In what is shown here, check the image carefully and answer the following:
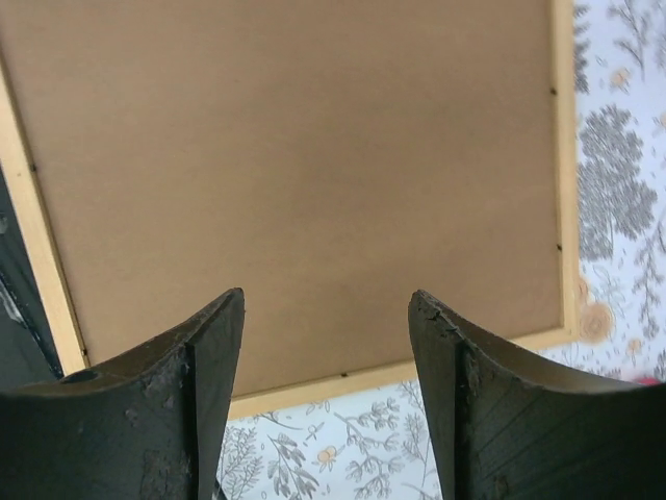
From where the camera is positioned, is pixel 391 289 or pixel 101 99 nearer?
pixel 101 99

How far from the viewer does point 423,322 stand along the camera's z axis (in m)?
0.132

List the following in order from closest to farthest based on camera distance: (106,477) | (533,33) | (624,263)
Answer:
(106,477), (533,33), (624,263)

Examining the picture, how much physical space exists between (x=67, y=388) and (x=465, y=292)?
0.322 metres

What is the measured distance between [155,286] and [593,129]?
377mm

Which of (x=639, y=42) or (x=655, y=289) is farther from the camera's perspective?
(x=655, y=289)

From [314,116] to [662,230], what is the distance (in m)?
0.331

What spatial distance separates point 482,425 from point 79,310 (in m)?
0.306

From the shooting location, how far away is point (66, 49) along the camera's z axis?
0.271 meters

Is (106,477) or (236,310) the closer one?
(106,477)

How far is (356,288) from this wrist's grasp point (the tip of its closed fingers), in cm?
18.3

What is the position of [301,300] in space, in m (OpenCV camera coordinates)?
(-0.024, 0.039, 0.325)

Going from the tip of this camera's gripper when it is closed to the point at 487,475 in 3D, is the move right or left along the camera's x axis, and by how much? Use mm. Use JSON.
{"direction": "right", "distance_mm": 33}

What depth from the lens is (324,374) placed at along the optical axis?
13.32 inches

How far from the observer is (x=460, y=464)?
9.6 cm

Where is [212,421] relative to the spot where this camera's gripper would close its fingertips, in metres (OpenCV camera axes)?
(-0.030, 0.029, -0.039)

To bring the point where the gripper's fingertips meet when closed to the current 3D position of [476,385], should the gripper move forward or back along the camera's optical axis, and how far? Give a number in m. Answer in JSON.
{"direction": "back", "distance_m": 0.064}

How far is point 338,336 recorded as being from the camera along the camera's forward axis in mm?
335

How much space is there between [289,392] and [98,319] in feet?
0.515

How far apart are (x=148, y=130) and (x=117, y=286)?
116 millimetres

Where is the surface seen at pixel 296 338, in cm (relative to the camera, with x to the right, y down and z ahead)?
(-2.9, 7.0, 32.9)

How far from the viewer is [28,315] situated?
29.4 cm

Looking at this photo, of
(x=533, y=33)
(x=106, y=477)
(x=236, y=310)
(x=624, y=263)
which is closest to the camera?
(x=106, y=477)

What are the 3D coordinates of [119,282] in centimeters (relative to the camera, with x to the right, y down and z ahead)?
(-15.7, 2.3, 29.9)

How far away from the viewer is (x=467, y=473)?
9.1 cm

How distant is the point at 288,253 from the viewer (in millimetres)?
317

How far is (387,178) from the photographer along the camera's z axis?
12.57 inches
